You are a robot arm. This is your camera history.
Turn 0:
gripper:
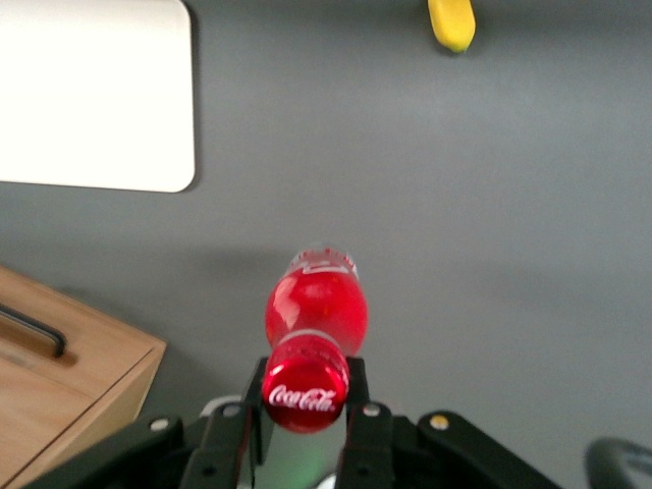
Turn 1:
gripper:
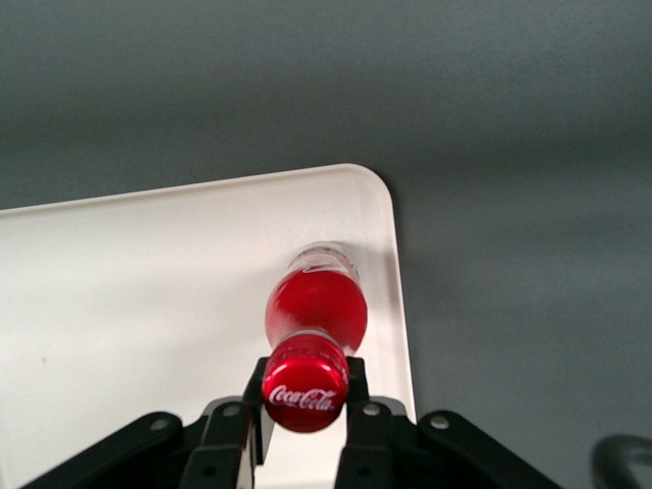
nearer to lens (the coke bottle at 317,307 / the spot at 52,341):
the coke bottle at 317,307
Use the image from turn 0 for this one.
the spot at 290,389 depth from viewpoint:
4.7 inches
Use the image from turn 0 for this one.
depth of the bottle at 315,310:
6.8 inches
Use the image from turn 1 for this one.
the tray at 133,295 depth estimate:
12.6 inches
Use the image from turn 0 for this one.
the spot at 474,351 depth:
25.0 inches
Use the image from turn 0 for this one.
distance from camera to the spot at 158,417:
4.3 inches
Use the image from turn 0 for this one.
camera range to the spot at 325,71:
21.4 inches
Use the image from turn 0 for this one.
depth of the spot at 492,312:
24.4 inches
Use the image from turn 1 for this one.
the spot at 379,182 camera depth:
11.9 inches
